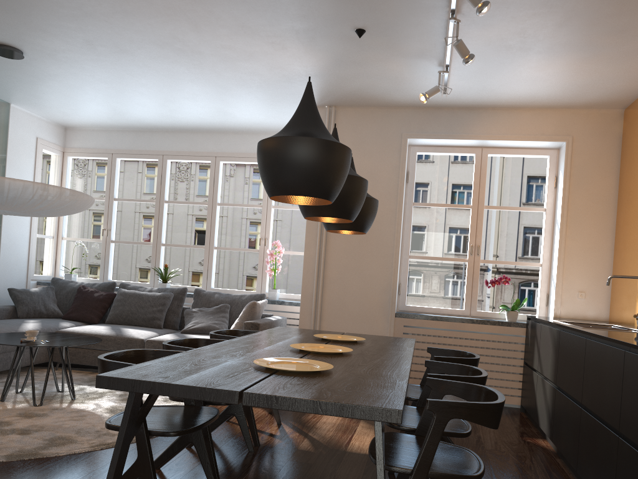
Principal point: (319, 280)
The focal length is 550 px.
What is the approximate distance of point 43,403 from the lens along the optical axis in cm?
410

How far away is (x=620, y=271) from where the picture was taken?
475 centimetres

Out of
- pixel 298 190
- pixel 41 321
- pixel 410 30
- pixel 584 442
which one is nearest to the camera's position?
pixel 298 190

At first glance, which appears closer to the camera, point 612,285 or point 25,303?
point 612,285

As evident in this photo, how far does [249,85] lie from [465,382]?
363 cm

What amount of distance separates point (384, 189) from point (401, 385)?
11.2 ft

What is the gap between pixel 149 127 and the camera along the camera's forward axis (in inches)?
266

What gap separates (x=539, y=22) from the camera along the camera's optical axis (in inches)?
137

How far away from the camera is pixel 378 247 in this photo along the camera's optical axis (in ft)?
17.5

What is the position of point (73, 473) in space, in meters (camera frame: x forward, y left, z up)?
(2.82, 1.26, -0.98)

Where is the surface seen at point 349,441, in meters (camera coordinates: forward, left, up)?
(3.73, -0.21, -1.08)

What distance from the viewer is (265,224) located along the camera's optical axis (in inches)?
258

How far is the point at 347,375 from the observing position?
2330 millimetres

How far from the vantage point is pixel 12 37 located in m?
4.29

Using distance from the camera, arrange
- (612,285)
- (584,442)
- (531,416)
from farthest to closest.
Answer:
(612,285) > (531,416) > (584,442)

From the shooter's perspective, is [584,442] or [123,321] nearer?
[584,442]

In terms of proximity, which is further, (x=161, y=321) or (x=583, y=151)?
(x=161, y=321)

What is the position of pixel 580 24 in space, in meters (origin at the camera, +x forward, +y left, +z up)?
(3.45, -1.64, 1.61)

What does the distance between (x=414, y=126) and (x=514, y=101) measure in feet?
3.00

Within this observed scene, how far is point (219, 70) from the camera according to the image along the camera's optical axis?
185 inches

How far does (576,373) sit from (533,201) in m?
50.9

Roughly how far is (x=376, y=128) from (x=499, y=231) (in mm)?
48617

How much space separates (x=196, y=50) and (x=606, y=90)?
3.32m
